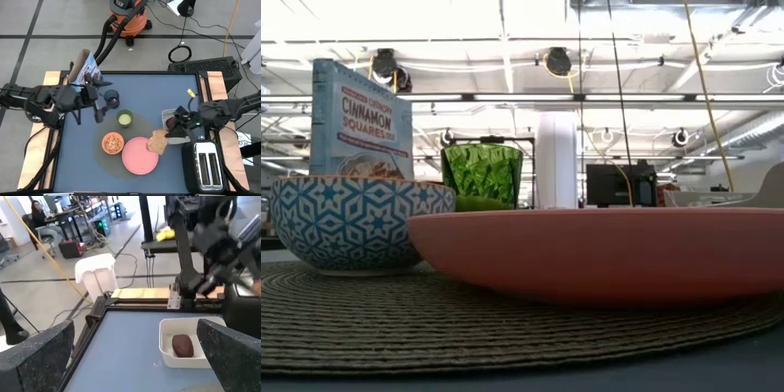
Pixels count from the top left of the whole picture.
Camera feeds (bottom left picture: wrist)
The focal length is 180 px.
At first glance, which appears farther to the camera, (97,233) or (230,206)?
(97,233)

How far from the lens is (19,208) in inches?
190.23

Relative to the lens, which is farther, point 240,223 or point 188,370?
point 240,223

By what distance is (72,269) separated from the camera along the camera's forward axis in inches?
139.87

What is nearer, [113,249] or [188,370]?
[188,370]

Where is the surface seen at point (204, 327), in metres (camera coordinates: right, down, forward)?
(0.041, 0.018, 0.099)

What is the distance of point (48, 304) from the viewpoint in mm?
2651

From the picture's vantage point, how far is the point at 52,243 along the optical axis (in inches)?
170.75

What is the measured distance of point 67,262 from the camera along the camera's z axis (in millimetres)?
3918

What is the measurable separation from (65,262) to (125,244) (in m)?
1.431

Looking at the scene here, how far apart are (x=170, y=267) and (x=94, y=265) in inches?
51.51

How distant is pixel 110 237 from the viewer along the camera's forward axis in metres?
4.719

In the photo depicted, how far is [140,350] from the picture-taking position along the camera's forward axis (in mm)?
611

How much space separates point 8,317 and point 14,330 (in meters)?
0.196

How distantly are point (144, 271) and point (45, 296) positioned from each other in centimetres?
169.4

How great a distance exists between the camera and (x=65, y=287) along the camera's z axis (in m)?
2.983

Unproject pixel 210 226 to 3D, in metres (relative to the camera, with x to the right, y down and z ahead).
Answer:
(0.147, -0.124, 0.328)
